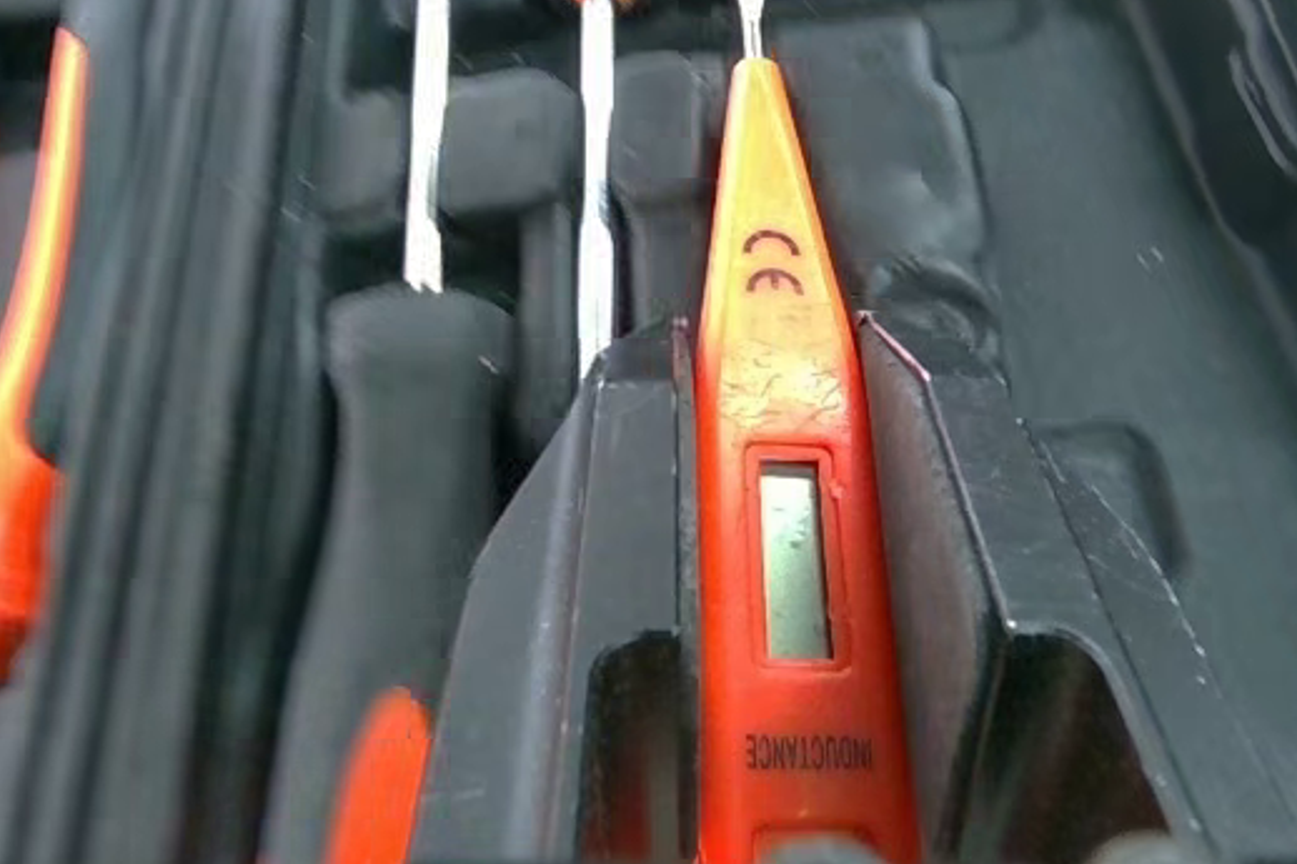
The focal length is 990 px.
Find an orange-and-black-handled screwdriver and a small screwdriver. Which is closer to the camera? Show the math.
Orange-and-black-handled screwdriver: pixel (804, 750), depth ≈ 7.4 cm
Small screwdriver: pixel (421, 354), depth ≈ 11.2 cm
Depths: 7.4 < 11.2
Closer to the camera: orange-and-black-handled screwdriver
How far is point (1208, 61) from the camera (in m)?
0.12
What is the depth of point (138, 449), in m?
0.11
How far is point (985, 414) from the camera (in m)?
0.08
